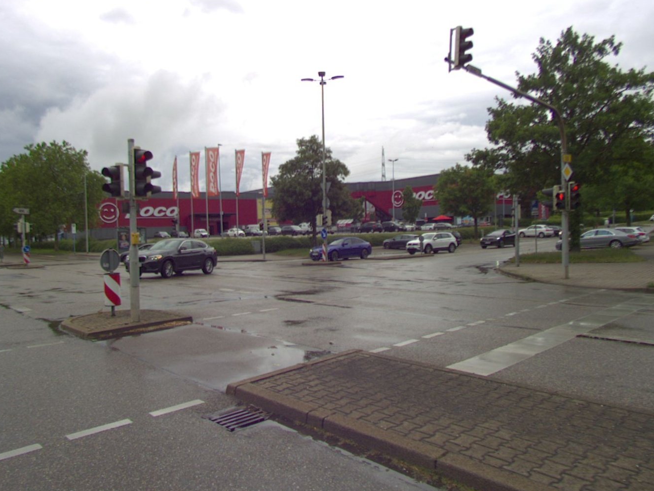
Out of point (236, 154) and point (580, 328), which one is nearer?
point (580, 328)

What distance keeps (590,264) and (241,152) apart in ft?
98.9

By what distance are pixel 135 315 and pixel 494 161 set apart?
2140cm

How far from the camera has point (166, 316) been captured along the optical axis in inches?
347

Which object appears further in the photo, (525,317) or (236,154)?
(236,154)

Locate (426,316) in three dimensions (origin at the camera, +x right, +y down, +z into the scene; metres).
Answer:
(1.80, 1.25, 9.17)

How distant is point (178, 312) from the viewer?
33.0 ft

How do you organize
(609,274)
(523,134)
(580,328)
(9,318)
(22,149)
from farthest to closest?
(22,149), (523,134), (609,274), (9,318), (580,328)

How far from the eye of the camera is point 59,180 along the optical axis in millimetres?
58019

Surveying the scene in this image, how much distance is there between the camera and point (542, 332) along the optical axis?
752cm

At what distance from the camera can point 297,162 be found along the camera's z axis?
133 ft

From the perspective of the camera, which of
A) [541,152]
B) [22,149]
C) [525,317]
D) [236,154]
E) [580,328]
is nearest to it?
[580,328]

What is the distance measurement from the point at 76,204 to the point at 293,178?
36206mm

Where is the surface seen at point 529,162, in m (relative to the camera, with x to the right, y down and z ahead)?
(10.47, -4.20, 26.52)

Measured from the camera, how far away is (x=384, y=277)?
18.8m

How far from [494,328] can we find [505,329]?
165 mm

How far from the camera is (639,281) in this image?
14.3 metres

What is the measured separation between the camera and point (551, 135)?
22.6 meters

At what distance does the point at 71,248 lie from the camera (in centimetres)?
6783

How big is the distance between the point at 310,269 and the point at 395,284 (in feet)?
29.5

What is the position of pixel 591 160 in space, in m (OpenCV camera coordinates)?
(12.54, -3.93, 24.55)

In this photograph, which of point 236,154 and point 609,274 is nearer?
point 609,274

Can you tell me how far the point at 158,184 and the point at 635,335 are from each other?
25.4ft
